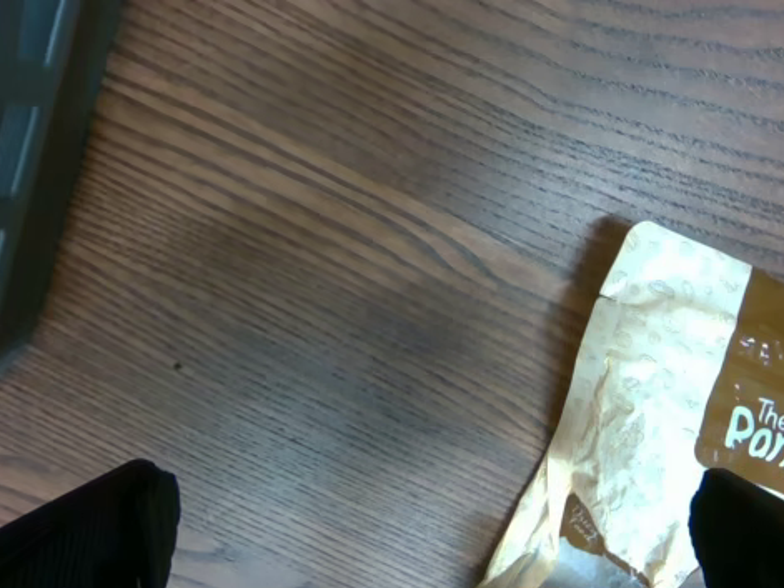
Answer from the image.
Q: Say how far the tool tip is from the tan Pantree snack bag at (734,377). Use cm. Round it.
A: About 13 centimetres.
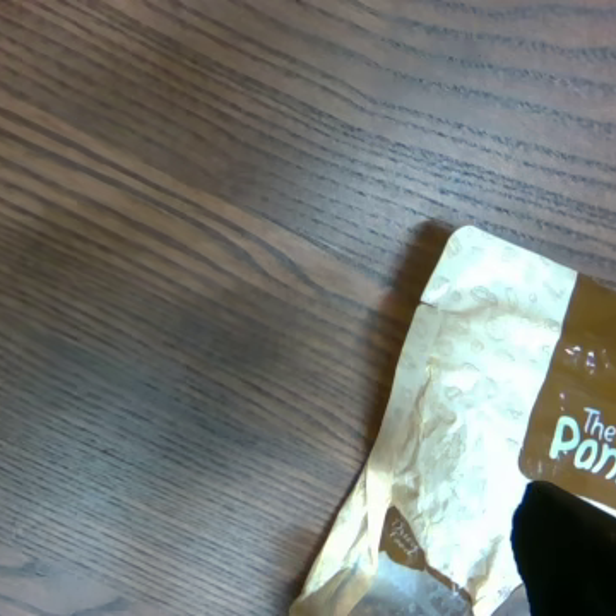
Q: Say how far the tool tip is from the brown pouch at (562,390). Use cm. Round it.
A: About 13 centimetres.
